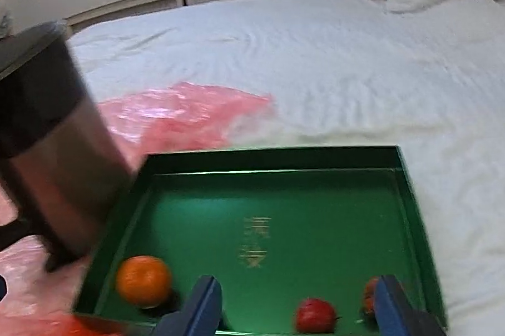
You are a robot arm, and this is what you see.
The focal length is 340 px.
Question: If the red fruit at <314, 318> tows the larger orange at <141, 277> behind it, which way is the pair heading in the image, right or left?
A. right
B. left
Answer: A

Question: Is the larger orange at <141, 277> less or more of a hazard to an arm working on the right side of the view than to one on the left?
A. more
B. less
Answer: B

